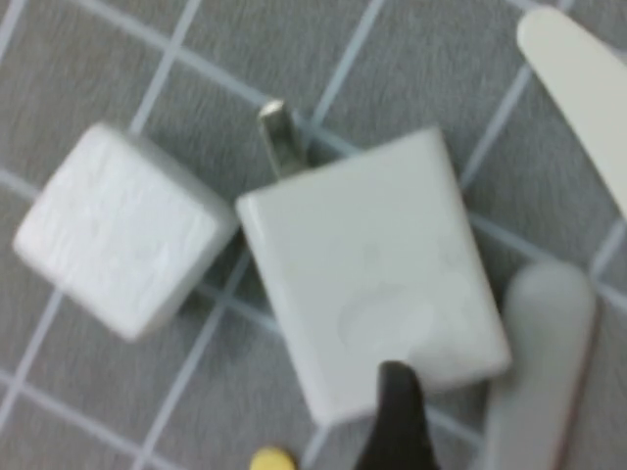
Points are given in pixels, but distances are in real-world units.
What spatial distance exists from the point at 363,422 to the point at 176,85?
0.317 feet

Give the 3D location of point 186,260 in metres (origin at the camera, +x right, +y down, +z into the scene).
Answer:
(-0.026, 0.003, 0.123)

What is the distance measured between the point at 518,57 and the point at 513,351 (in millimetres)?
71

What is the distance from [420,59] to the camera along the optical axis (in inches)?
5.57

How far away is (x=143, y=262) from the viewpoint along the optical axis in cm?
12.3

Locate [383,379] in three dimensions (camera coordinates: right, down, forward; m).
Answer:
(0.013, 0.024, 0.107)

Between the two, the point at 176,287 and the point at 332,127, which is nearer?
the point at 176,287

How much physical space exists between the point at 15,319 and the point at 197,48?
8.4 centimetres

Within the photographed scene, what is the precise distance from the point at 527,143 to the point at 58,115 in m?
0.114

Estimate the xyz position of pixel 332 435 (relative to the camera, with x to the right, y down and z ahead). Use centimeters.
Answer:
(0.5, 4.8, 15.4)

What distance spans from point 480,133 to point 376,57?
31 millimetres

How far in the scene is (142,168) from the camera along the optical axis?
122mm

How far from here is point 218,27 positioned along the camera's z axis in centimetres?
14.3

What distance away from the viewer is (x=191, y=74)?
14.5 centimetres

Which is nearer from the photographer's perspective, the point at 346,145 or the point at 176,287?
the point at 176,287

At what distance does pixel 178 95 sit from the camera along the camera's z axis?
5.73 inches

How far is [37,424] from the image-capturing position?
6.28 inches

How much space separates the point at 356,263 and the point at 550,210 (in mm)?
55

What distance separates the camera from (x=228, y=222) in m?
0.125

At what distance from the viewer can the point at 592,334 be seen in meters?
0.147
